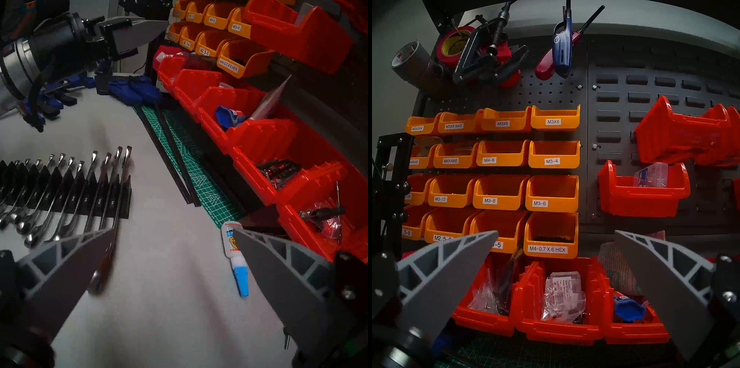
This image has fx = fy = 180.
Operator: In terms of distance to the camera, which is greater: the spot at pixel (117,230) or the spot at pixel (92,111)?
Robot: The spot at pixel (92,111).
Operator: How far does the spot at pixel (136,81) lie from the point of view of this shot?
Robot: 19.8 inches.
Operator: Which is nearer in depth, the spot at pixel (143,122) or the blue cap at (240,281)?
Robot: The blue cap at (240,281).
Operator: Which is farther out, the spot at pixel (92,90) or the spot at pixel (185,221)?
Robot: The spot at pixel (92,90).
